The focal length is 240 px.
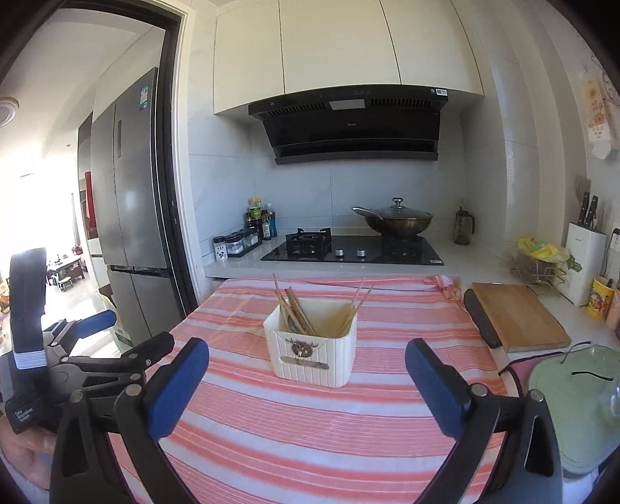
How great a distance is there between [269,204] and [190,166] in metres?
0.601

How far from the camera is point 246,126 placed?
1.232 m

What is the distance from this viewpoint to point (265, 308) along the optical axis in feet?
2.382

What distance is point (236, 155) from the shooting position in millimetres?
1183

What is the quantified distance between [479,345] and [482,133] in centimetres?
91.6

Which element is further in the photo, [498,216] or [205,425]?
[498,216]

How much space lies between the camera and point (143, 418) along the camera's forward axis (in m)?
0.057

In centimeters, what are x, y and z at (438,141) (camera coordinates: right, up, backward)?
(65.4, 62.3, -92.5)

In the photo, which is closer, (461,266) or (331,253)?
(461,266)

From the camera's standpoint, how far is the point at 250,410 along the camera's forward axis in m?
0.371

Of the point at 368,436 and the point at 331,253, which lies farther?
the point at 331,253

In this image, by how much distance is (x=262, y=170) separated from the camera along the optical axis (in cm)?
136.1

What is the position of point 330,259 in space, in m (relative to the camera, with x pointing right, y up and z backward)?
(0.100, 0.035, -0.952)

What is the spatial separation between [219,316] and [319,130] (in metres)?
0.963

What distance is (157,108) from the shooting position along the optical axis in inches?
27.76

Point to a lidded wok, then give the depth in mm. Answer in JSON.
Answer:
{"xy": [393, 221], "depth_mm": 875}

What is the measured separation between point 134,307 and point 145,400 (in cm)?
160.5

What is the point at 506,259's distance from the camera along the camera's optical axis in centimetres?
68.9
